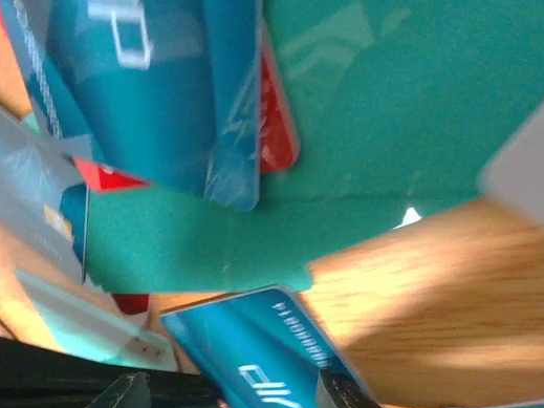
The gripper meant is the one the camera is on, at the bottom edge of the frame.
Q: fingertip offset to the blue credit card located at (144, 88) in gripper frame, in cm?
Shift 1 centimetre to the left, 7 centimetres up and 0 centimetres back.
